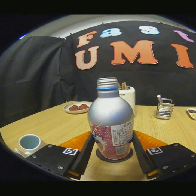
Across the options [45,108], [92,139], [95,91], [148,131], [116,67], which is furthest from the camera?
[45,108]

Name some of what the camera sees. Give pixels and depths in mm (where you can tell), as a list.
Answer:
- white cup (29,143)
- silver bottle (111,114): 95 mm
- white box (128,96): 319 mm
- wooden table (179,130): 179 mm
- dark round coaster (124,158)
- wire holder (164,109)

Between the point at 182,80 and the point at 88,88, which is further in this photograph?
the point at 88,88

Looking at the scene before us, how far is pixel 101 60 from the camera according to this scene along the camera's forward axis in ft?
2.208

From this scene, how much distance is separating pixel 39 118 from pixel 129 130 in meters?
0.499

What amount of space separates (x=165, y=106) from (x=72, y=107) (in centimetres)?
47.8

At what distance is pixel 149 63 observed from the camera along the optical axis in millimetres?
477

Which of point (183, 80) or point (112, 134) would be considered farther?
point (183, 80)

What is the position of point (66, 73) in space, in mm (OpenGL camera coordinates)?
(-380, 364, -1008)

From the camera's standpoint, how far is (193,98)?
0.364 meters

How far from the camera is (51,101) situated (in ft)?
3.334

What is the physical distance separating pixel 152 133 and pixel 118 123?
0.625ft

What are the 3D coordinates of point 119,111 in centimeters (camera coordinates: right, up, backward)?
(2.2, -1.8, -9.6)

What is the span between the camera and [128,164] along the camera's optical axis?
114 millimetres

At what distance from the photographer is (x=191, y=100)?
37.7cm

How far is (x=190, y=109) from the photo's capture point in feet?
0.951

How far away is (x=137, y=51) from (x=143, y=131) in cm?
60.5

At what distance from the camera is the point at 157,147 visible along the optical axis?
0.062 meters
